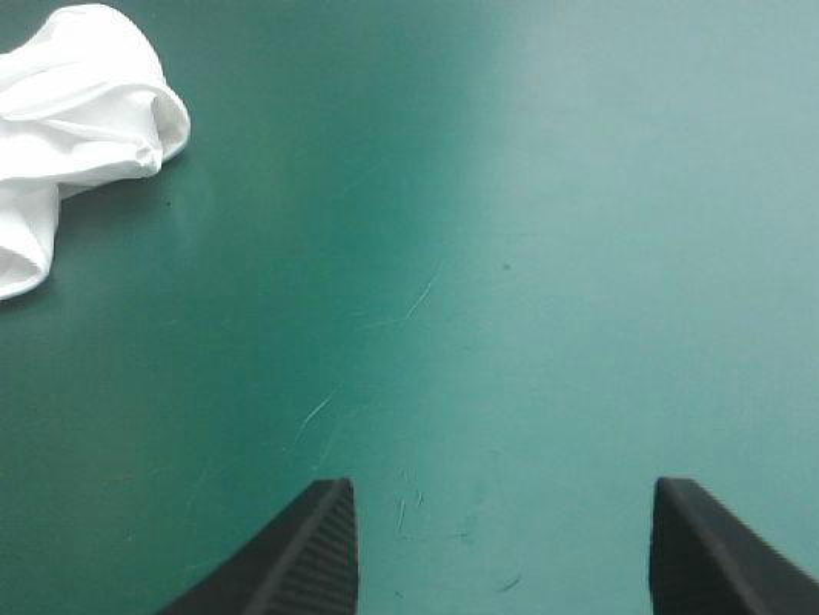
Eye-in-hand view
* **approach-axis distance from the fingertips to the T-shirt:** 28.8 cm
